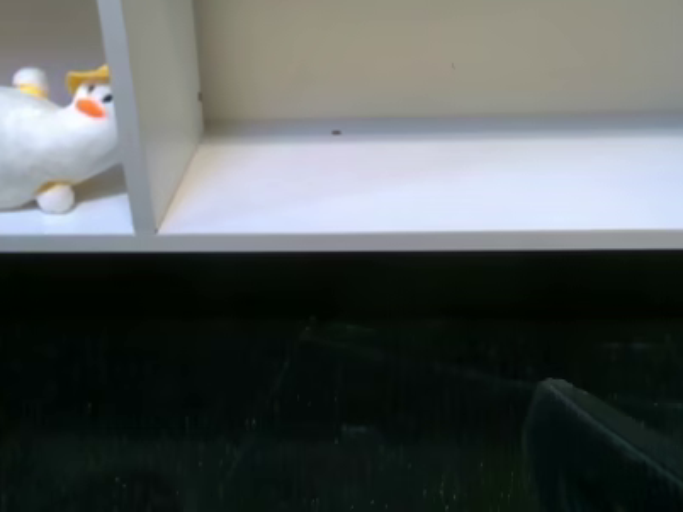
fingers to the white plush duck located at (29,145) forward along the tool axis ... 24 centimetres
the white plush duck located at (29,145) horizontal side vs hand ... left
